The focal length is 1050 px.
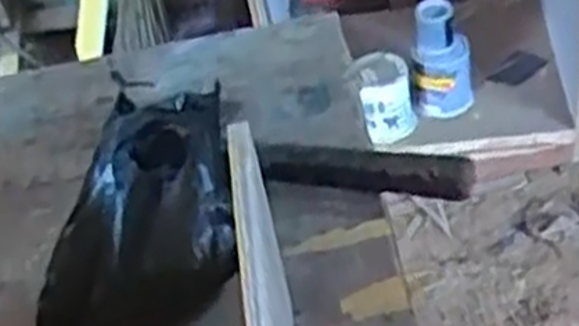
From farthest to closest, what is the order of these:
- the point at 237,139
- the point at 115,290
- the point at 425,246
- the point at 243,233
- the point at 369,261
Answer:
the point at 425,246
the point at 369,261
the point at 115,290
the point at 237,139
the point at 243,233

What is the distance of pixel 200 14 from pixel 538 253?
121.0 centimetres

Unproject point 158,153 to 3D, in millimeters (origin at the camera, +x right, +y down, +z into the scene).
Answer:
(-96, -7, 772)

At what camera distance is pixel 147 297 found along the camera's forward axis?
31.80 inches

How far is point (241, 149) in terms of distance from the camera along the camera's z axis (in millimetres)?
698

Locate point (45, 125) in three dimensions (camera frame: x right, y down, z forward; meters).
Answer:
(-0.262, -0.040, 1.127)

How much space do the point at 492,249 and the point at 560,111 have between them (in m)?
0.331

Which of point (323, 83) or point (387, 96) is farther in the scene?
point (387, 96)

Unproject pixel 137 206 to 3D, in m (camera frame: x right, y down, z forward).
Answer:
(-0.111, 0.031, 0.769)

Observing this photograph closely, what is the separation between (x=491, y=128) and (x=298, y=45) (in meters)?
1.099

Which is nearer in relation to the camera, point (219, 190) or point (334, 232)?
point (219, 190)

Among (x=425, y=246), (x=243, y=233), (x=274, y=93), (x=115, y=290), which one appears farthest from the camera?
(x=425, y=246)

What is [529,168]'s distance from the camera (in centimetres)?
207.1

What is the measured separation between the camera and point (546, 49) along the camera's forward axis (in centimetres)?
223.2

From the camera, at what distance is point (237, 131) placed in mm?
706

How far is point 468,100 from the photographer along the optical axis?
6.975ft

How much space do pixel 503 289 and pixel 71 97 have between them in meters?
1.029

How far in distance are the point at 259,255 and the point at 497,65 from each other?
5.296 feet

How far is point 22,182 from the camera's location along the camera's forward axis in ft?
3.482

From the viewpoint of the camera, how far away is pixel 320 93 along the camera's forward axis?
107.8 cm

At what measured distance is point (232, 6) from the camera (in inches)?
113.04

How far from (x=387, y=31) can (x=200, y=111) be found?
5.677 feet
